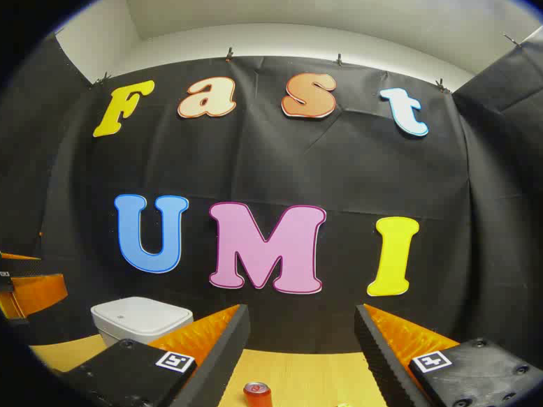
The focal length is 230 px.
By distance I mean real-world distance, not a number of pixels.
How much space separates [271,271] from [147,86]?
1.015 metres

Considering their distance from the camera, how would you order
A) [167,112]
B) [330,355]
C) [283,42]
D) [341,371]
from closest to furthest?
[341,371] < [330,355] < [167,112] < [283,42]

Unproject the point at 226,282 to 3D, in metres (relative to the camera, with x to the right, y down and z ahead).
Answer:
(-0.150, 0.283, 0.662)

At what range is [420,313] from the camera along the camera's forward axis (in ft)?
1.959

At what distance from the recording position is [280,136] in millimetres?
732

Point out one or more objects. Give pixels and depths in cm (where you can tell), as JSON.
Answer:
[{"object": "bin", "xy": [139, 320], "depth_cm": 36.5}, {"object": "yellow wooden table", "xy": [307, 379], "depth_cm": 48.1}, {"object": "can", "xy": [258, 396]}]

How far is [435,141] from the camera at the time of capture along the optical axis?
2.364ft

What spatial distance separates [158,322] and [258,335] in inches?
16.16

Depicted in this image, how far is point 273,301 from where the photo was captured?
653 mm

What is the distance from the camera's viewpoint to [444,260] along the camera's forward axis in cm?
62.5

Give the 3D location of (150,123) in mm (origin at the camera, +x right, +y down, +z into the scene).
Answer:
(-477, -349, 724)

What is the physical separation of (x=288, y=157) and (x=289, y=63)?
57.3cm

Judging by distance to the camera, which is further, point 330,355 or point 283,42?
point 283,42

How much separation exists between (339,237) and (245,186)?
34.4cm

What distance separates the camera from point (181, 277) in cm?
67.6

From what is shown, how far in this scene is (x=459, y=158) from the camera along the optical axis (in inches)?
27.61

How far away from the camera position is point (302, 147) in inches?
28.40
